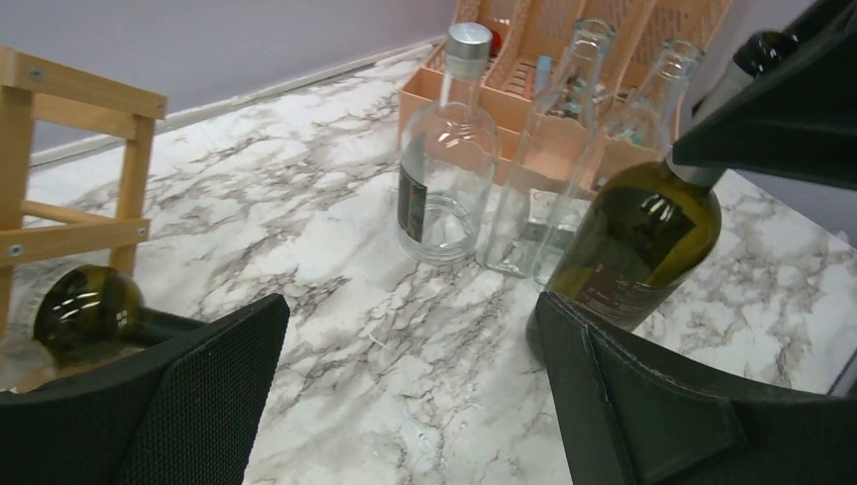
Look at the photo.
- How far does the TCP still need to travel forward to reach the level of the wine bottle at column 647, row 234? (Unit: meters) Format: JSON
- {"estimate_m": 0.094}
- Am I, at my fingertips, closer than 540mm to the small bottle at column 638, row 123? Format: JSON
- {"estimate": true}
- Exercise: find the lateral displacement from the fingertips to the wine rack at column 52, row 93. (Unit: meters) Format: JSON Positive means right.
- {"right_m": -0.223}
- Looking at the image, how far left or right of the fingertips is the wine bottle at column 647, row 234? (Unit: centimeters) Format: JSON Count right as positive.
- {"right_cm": 13.9}
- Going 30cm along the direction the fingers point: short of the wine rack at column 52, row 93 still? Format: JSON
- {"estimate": false}
